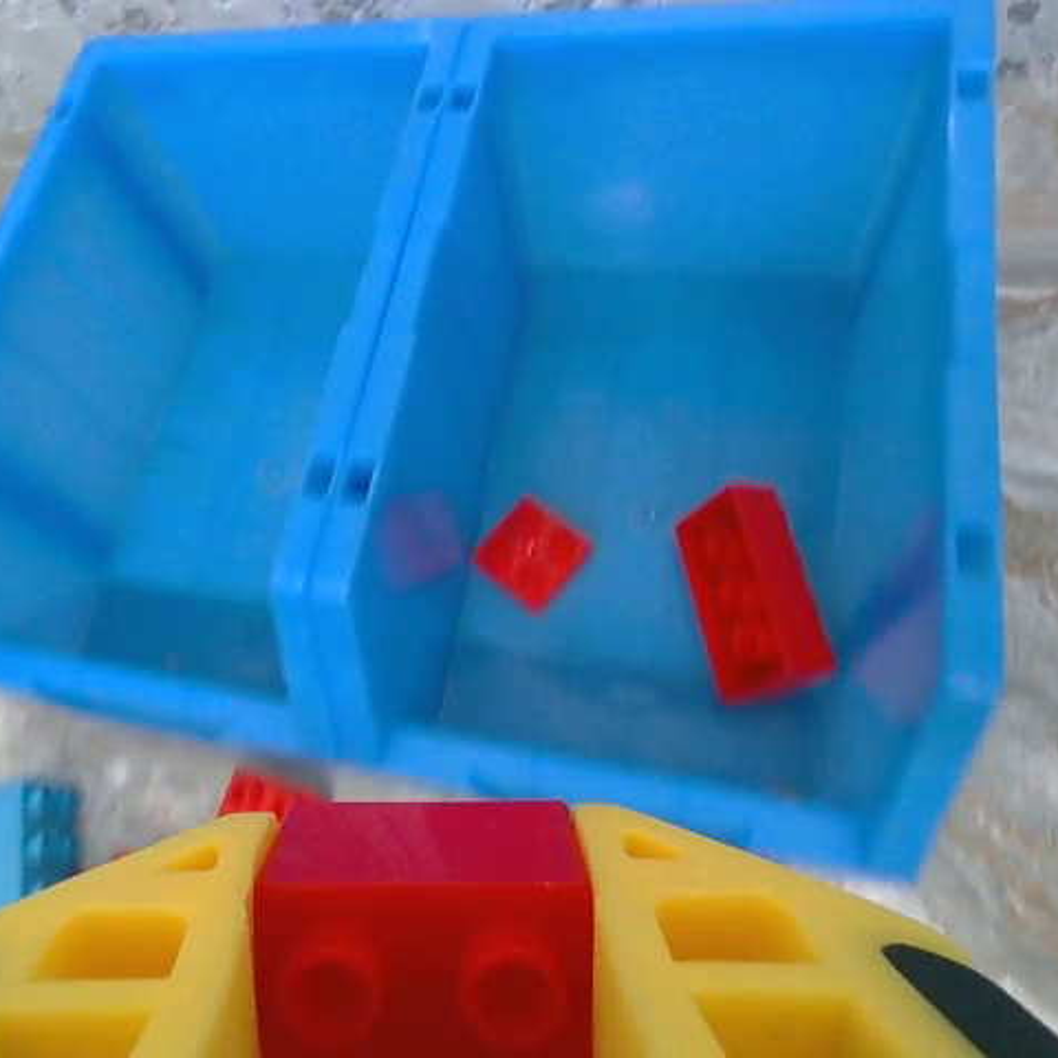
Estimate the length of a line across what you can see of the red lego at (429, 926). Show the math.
Real span ~ 2.7 cm
Edge pixels: (254, 926), (594, 926)
Span in the image = 594 - 254 = 340 px
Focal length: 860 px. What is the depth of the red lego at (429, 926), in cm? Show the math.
Depth = focal length * real span / span in the image = 860 * 2.7 / 340 = 6.8 cm
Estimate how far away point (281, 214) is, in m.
0.380
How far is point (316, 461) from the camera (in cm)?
22.8
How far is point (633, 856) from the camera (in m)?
0.080
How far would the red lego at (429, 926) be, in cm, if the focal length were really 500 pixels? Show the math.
Depth = focal length * real span / span in the image = 500 * 2.7 / 340 = 4.0 cm
